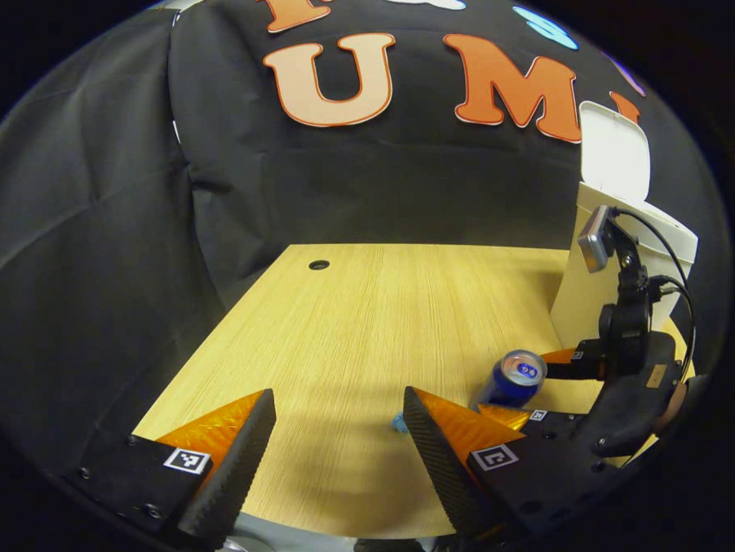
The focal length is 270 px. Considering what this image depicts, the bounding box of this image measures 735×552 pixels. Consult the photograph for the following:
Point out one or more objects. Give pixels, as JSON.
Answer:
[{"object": "cream plastic bin", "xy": [582, 301]}]

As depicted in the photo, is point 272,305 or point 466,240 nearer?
point 272,305

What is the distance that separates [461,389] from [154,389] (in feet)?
2.481

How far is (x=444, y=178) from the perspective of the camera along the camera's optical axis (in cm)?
59.8

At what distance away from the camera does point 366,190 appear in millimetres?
622

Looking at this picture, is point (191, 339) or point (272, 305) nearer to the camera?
point (272, 305)

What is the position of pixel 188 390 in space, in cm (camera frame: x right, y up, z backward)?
(-24.2, -18.1, -26.5)

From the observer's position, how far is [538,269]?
0.549m

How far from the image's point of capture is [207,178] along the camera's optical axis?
0.581 metres

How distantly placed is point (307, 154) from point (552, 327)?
67.2cm

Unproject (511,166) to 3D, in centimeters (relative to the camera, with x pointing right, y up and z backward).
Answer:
(39.1, 32.6, -56.3)

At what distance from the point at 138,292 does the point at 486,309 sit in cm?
76.9

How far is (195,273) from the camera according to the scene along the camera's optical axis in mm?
646

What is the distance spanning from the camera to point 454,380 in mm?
295

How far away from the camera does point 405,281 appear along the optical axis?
1.695 feet

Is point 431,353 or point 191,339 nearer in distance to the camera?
point 431,353

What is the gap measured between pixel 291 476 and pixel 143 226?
0.669 meters

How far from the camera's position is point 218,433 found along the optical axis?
3.18 inches
